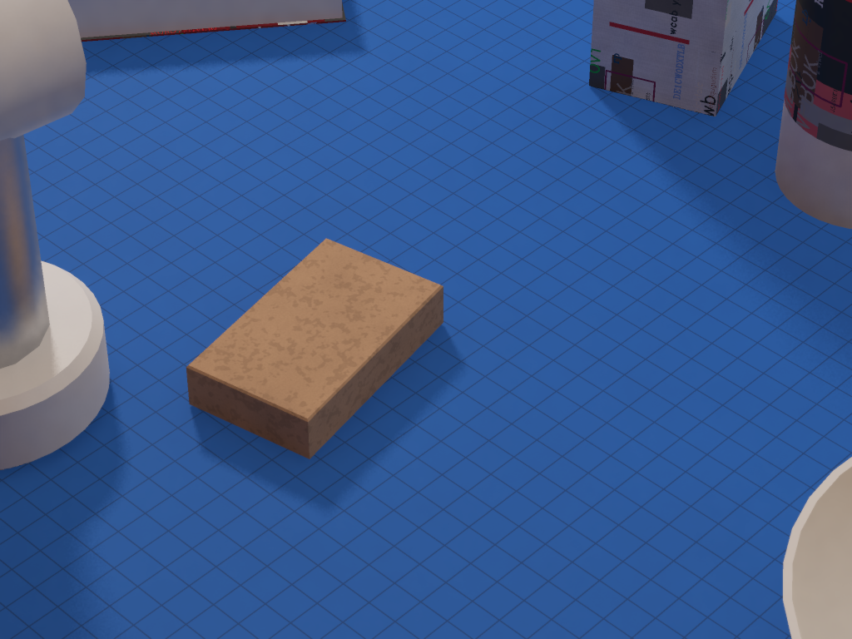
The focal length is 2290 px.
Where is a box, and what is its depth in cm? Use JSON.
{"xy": [315, 347], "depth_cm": 89.1}
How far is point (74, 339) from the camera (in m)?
0.872
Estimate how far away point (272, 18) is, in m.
1.099
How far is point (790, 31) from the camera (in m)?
1.098
